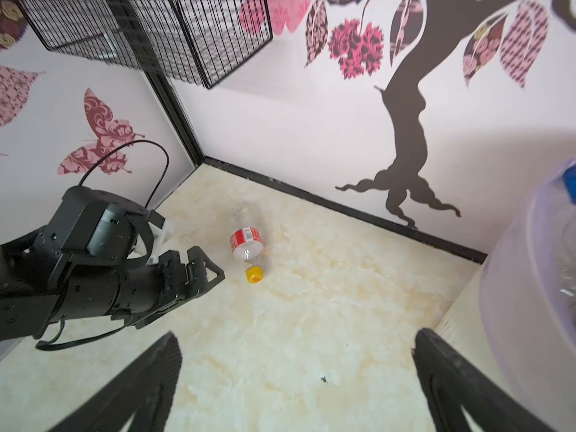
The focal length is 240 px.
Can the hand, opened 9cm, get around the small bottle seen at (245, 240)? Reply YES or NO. YES
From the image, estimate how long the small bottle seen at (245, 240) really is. approx. 15.3cm
